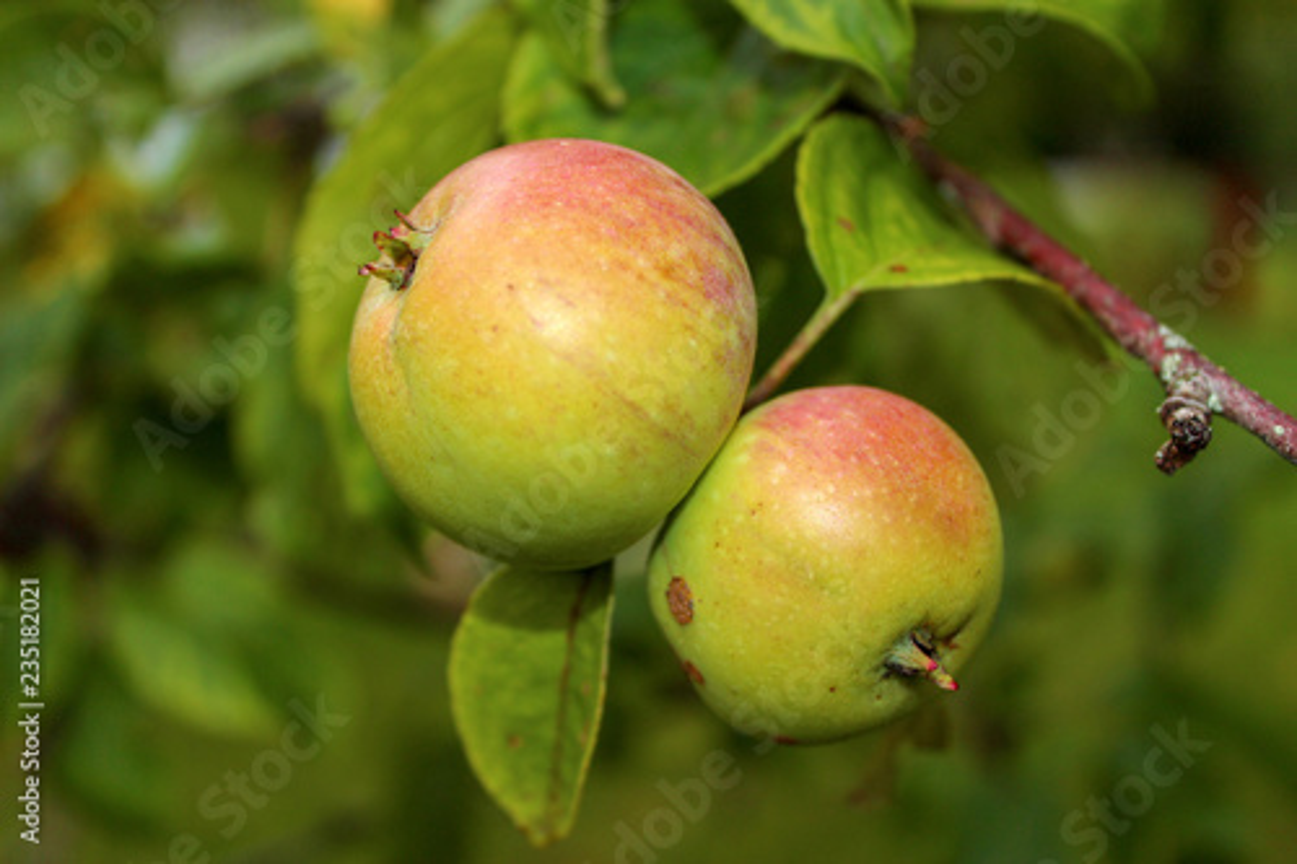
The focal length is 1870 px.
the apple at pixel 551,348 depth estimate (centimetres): 25.4
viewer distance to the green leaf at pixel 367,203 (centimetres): 35.1
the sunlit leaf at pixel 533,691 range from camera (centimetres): 30.0
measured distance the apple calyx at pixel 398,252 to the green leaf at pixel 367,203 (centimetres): 8.5
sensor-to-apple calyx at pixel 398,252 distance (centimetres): 27.0
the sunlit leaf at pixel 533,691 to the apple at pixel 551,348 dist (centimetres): 7.0
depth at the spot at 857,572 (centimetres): 26.3
